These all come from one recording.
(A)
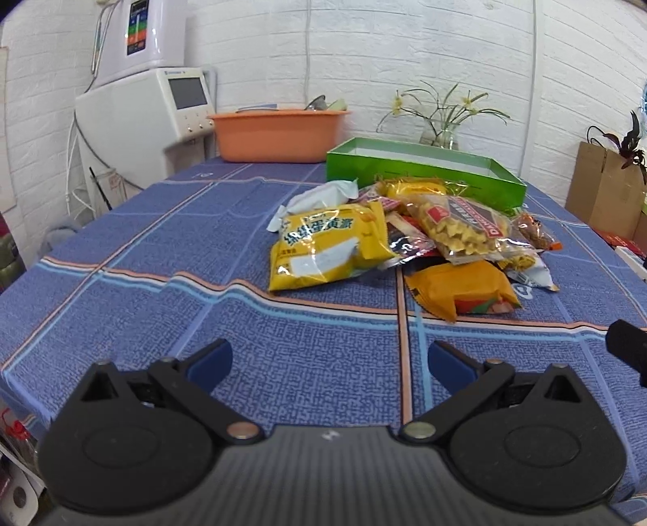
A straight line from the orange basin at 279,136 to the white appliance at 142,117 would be 0.399 metres long.
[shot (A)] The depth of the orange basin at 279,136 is 0.569 metres.
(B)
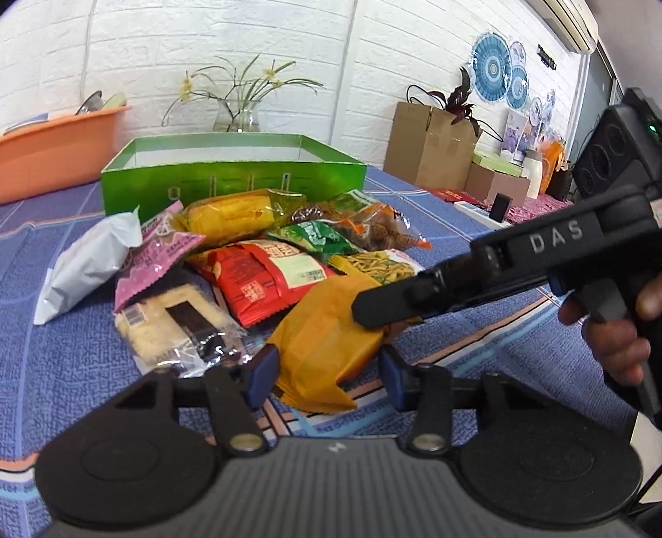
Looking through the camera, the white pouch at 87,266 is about 0.152 metres away.
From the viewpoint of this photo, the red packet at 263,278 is 0.193 metres away.
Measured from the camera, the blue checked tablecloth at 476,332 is 0.213 metres away.
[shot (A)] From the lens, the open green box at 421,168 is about 0.356 metres away.
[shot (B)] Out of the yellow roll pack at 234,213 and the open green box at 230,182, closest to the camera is the yellow roll pack.
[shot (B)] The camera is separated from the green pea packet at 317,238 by 0.253 metres.
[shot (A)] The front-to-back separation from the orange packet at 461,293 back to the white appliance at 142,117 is 0.386 metres.
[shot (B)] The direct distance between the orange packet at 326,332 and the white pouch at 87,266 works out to 0.154 metres.
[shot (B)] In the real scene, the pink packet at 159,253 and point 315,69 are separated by 0.708 metres, point to point.
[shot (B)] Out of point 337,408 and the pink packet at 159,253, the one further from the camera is the pink packet at 159,253.
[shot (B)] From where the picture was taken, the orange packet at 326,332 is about 0.135 metres away.
